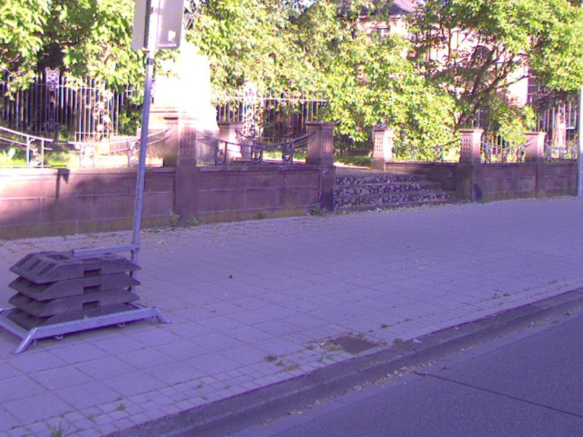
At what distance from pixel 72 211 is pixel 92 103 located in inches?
830

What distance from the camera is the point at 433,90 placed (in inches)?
765

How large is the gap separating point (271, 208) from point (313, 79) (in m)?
26.1

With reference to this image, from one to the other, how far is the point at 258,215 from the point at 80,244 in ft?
11.9

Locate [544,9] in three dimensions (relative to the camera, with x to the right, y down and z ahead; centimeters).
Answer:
(588, -475, 1726)

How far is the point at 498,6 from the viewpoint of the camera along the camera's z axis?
1772 cm

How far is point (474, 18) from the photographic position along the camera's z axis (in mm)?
21158

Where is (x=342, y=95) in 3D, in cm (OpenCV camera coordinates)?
(136, -324, 1964)

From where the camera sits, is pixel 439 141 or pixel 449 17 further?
pixel 449 17

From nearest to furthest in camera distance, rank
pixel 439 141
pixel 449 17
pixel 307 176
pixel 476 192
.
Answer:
pixel 307 176 < pixel 476 192 < pixel 439 141 < pixel 449 17

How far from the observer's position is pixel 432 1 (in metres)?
20.6

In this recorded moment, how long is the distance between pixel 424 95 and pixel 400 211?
7.90 meters

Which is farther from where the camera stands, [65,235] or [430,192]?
[430,192]

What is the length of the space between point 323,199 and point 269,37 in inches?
955

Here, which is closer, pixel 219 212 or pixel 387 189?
pixel 219 212

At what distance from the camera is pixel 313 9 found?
121 ft

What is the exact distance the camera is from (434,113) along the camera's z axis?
18.7m

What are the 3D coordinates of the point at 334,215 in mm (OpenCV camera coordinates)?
(637, -52, 11390)

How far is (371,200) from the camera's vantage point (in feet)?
44.2

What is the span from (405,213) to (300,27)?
25409mm

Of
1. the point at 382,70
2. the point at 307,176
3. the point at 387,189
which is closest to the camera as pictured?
the point at 307,176

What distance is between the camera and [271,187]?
11054 mm

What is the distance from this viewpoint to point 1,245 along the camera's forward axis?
24.5 feet
